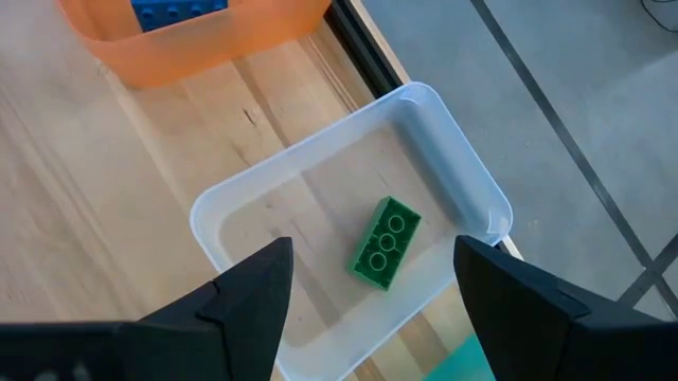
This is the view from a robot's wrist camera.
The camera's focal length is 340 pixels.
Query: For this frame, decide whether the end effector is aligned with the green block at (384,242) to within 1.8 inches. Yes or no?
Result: no
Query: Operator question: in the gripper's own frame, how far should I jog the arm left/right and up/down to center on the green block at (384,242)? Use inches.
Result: 0.8 inches to the right / 2.9 inches down
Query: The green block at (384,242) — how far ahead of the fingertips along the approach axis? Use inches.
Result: 5.4 inches
